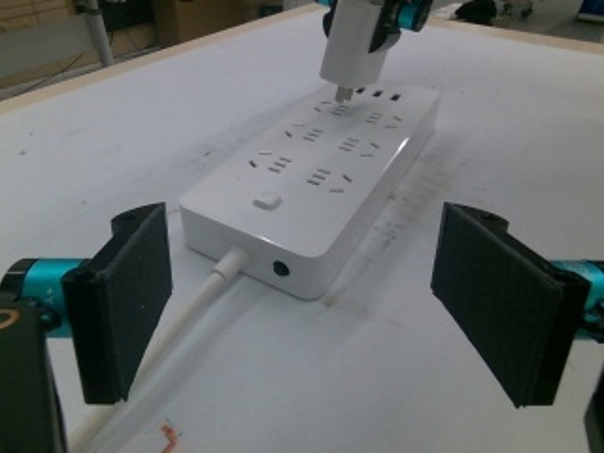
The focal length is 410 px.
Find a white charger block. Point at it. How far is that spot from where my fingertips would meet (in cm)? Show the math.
Where the fingertips would meet: at (301, 253), depth ≈ 11.4 cm
White charger block: at (289, 202), depth ≈ 21.2 cm
Ahead = object depth - fingertip depth = 21.2 - 11.4 = 9.8 cm
Right of the fingertips ≈ 0.2 cm
Down from the fingertips ≈ -2.0 cm
Total distance = sqrt(ahead^2 + right^2 + down^2) = sqrt(9.8^2 + 0.2^2 + (-2.0)^2) = 10.0 cm
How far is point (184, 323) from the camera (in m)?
0.179
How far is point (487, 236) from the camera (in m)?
0.089
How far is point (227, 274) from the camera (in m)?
0.195
